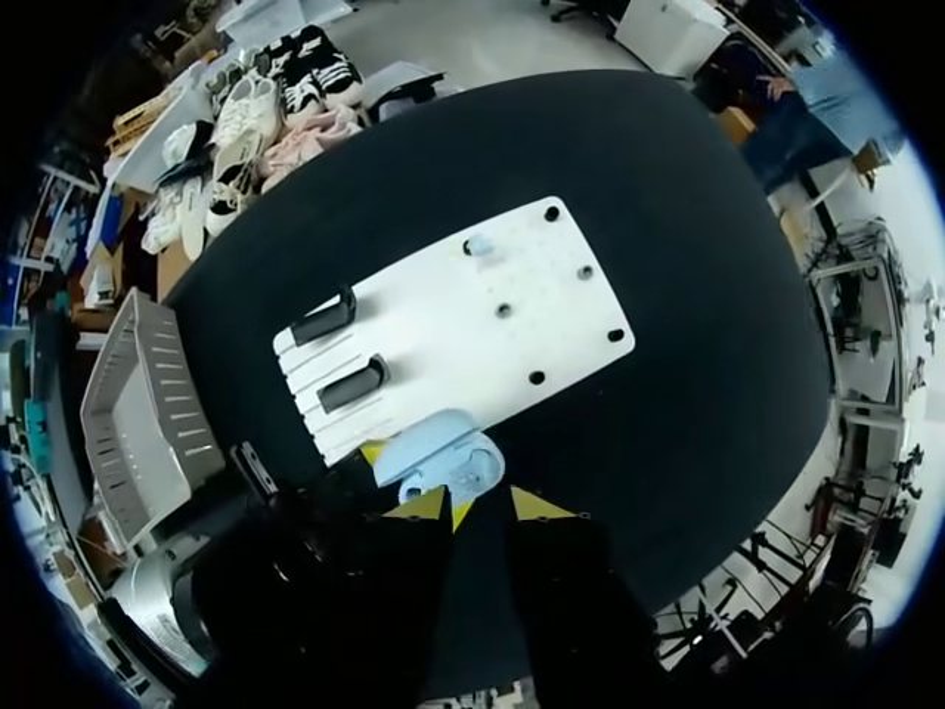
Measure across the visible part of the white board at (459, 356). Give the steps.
True size: about 15.8 cm
Opposite edges: (409, 256), (493, 424)
Size in the image = sqrt((493 - 409)^2 + (424 - 256)^2) = 188 px
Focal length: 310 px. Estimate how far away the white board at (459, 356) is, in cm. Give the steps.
Depth = focal length * true size / size in the image = 310 * 15.8 / 188 = 26.1 cm
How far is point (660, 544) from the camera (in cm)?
27.2
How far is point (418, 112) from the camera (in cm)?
25.1
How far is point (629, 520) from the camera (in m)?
0.27
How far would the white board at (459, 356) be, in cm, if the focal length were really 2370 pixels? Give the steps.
Depth = focal length * true size / size in the image = 2370 * 15.8 / 188 = 199.2 cm
